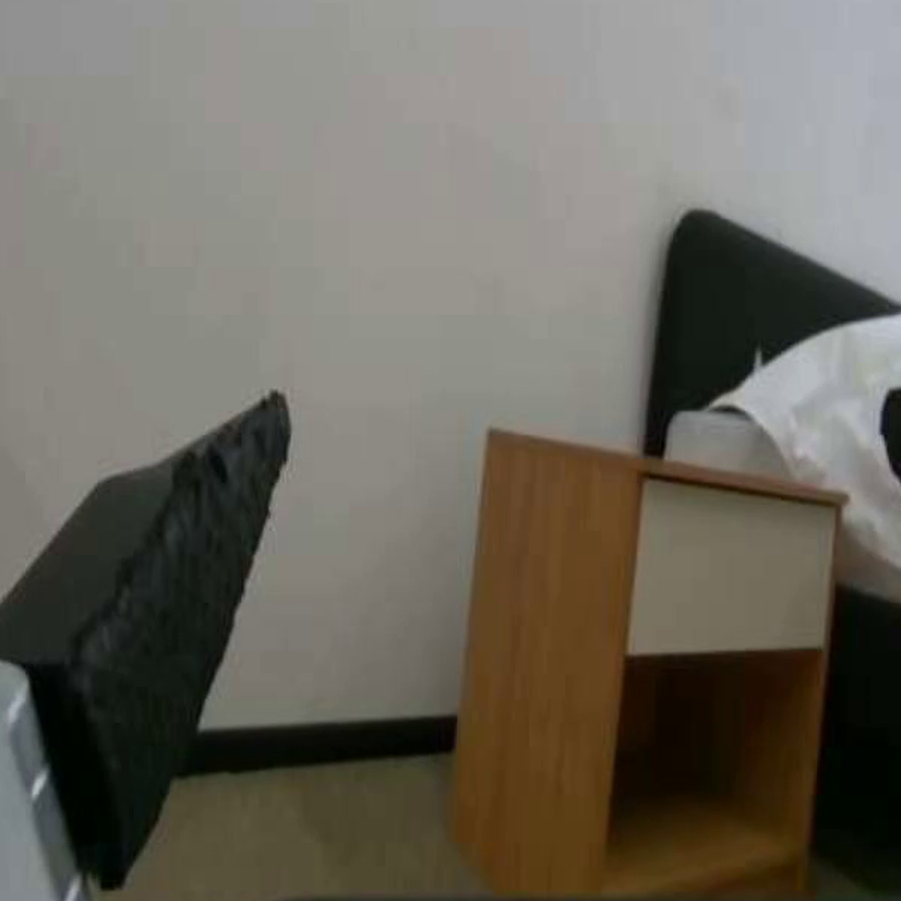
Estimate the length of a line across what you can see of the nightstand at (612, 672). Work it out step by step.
Actual span ≈ 48.6 cm
Endpoints: (466, 658), (822, 694)
Span in the image = √((822 − 466)² + (694 − 658)²) = 358 px
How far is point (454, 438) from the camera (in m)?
1.257
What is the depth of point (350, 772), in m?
1.138
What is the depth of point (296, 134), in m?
1.094
